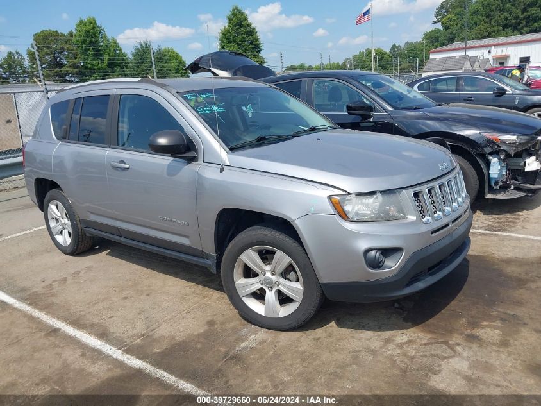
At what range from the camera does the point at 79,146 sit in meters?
4.65

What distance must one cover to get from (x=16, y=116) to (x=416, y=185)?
10.1 metres

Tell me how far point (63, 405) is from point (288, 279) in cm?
161

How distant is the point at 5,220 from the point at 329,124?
555cm

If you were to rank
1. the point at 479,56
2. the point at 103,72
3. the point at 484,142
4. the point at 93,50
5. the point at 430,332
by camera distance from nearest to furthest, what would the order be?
the point at 430,332
the point at 484,142
the point at 103,72
the point at 93,50
the point at 479,56

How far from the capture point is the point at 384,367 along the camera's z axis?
2.88 meters

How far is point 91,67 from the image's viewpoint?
951 inches

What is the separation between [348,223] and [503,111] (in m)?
4.52

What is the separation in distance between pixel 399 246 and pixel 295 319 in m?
0.92

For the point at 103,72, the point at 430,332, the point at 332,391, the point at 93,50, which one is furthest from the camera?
the point at 93,50

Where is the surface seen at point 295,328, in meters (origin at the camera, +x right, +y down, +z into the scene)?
(0.18, 0.90, 3.31)

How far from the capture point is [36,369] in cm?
317

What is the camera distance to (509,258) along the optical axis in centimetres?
445

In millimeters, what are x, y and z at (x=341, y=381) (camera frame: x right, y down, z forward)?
(426, 1075, 2764)

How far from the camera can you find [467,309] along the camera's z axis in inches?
138

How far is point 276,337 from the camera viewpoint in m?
3.33

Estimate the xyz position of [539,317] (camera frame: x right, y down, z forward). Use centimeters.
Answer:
(195, 83, 334)

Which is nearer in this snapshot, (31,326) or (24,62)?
(31,326)

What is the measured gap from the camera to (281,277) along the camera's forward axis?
327 centimetres

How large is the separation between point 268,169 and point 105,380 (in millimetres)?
1757

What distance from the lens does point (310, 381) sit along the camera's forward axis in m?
2.78

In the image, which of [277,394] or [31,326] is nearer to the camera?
[277,394]

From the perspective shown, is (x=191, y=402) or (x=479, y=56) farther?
(x=479, y=56)
